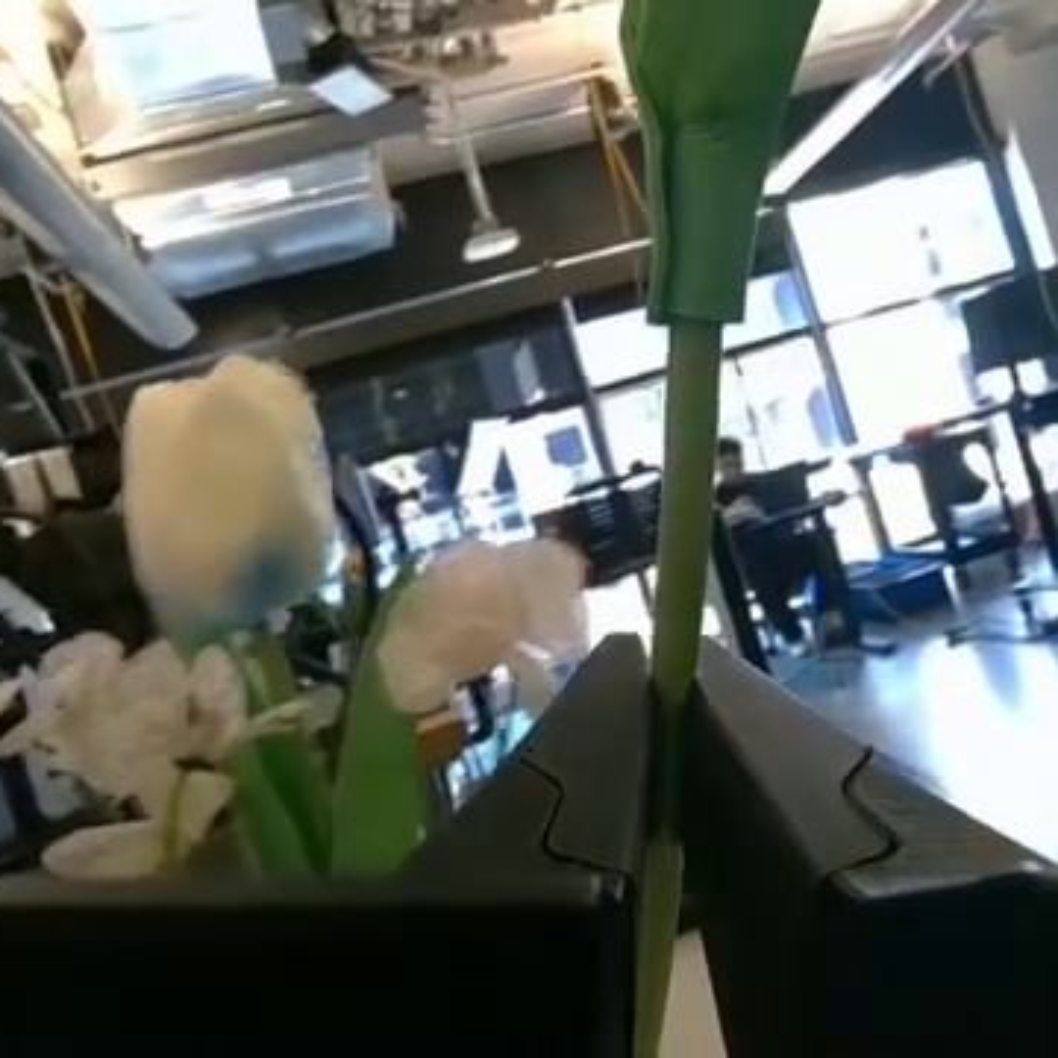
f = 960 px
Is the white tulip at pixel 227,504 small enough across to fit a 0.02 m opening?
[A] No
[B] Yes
A

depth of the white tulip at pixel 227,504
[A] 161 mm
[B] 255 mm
A

